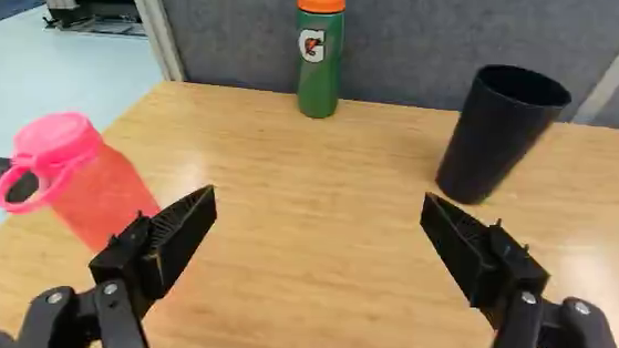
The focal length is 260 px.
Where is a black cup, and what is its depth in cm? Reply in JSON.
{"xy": [496, 133], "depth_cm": 27.7}
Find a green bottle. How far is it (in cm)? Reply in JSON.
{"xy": [320, 60], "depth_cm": 41.6}
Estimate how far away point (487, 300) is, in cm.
11.4
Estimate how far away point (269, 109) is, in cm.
51.1
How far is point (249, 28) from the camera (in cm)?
50.7
